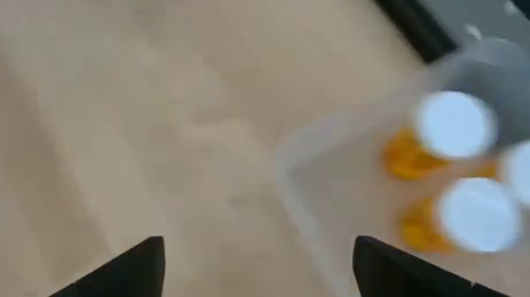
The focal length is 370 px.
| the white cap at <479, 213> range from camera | 0.214 metres |
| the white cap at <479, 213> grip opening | 0.046 metres |
